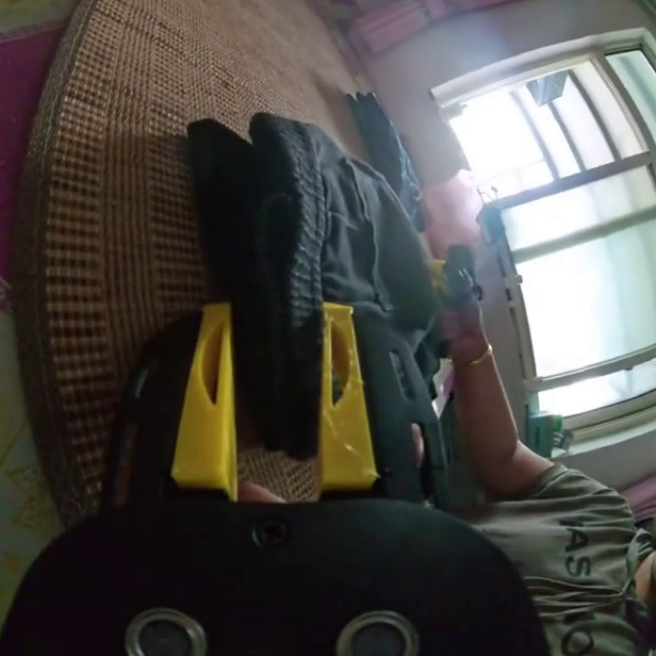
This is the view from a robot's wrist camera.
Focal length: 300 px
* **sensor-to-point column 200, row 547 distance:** 4.4 cm
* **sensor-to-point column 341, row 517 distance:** 5.3 cm
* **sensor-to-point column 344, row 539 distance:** 4.9 cm
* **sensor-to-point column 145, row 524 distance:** 4.5 cm
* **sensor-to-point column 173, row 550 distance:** 4.2 cm
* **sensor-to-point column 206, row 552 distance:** 4.3 cm
